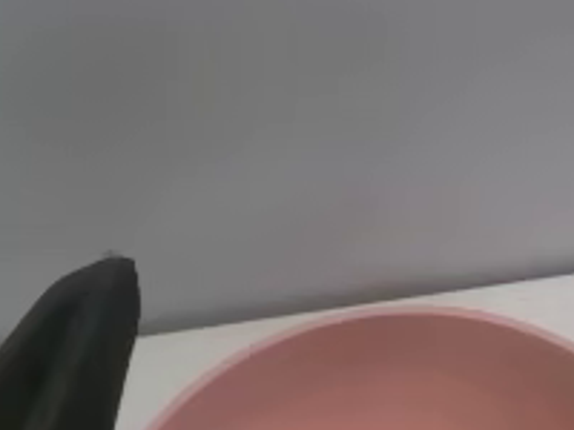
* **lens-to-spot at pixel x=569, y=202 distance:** 31.5 cm
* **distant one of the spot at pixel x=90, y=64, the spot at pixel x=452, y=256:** the spot at pixel x=452, y=256
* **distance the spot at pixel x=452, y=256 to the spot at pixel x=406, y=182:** 4.2 cm
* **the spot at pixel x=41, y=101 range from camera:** 27.0 cm
